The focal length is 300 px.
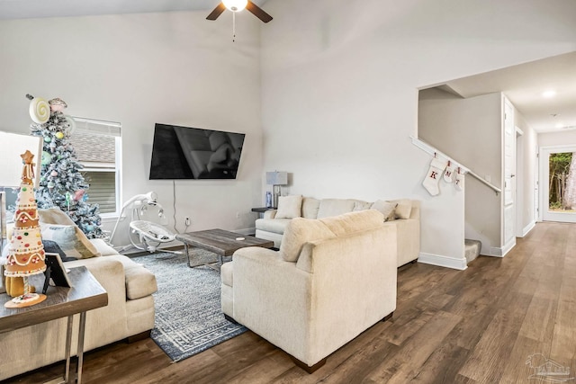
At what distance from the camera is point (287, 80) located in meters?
6.36

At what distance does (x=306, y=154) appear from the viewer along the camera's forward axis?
6.03 meters

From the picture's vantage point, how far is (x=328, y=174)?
5645 millimetres

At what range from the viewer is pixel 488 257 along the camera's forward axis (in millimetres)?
4617

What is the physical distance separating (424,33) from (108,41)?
15.6ft

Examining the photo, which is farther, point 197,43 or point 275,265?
point 197,43

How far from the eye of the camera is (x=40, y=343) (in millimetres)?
1792

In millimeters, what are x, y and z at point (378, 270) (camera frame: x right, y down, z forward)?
(698, 605, 2324)

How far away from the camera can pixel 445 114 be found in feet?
17.1

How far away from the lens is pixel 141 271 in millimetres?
2307

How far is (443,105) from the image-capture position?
5.23 metres

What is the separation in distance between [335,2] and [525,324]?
18.2 ft

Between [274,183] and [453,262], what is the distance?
3516 mm

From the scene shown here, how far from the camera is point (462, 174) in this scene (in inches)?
157

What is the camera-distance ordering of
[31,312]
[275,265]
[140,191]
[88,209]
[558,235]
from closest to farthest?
[31,312] < [275,265] < [88,209] < [140,191] < [558,235]

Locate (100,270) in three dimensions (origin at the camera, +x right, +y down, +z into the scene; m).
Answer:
(-1.24, 0.52, 1.99)

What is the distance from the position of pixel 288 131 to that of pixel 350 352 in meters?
4.93

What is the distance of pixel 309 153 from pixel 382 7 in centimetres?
269

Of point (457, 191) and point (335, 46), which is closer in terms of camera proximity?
point (457, 191)

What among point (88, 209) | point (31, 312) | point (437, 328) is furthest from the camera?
point (88, 209)

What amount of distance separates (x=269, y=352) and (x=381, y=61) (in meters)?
4.47

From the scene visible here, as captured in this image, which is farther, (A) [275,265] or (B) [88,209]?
(B) [88,209]

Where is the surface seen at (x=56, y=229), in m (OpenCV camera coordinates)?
(-1.72, 0.28, 2.23)
